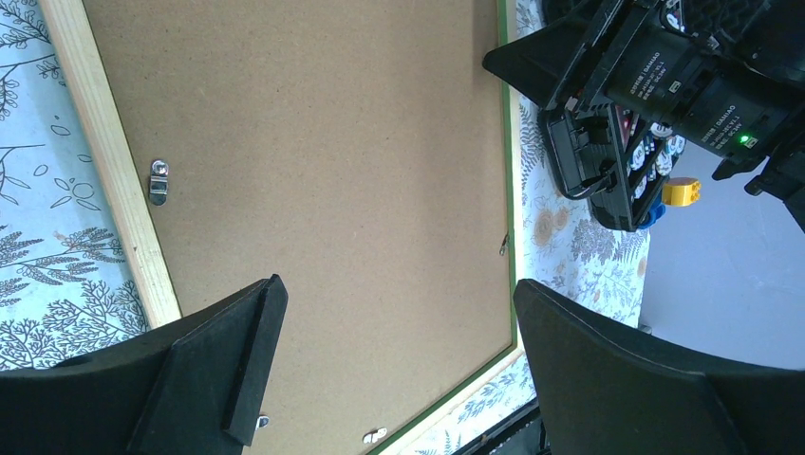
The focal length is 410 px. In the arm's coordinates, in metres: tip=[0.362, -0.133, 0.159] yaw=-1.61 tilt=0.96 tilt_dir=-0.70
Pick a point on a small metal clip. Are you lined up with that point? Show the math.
Small metal clip: pixel (158, 184)
Spot straight below the gripper: (255, 233)
Gap right in the picture ~ -0.049 m
Gap up in the picture ~ 0.031 m
Picture right, in the arm's axes = (cos(yaw), sin(yaw)) = (cos(-1.61), sin(-1.61)) = (-0.039, -0.999)
Picture up, in the arm's axes = (-sin(yaw), cos(yaw)) = (0.999, -0.039)
Move = gap right * picture right + gap up * picture up = -0.049 * (-0.039, -0.999) + 0.031 * (0.999, -0.039) = (0.033, 0.048) m
Target = tip + move = (0.362, -0.133) + (0.033, 0.048) = (0.395, -0.085) m
Length of the move = sqrt(0.033**2 + 0.048**2) = 0.058 m
Lined up (within 0.02 m)? 0.058 >= 0.02, so no
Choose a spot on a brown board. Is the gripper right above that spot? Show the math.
Brown board: pixel (311, 106)
Spot straight below the gripper: (255, 233)
Gap right in the picture ~ 0.040 m
Gap up in the picture ~ 0.079 m
Picture right, in the arm's axes = (cos(yaw), sin(yaw)) = (cos(-1.61), sin(-1.61)) = (-0.039, -0.999)
Picture up, in the arm's axes = (-sin(yaw), cos(yaw)) = (0.999, -0.039)
Move = gap right * picture right + gap up * picture up = 0.040 * (-0.039, -0.999) + 0.079 * (0.999, -0.039) = (0.077, -0.043) m
Target = tip + move = (0.362, -0.133) + (0.077, -0.043) = (0.439, -0.176) m
Length of the move = sqrt(0.077**2 + (-0.043)**2) = 0.088 m
Lined up (within 0.02 m)? 0.088 >= 0.02, so no
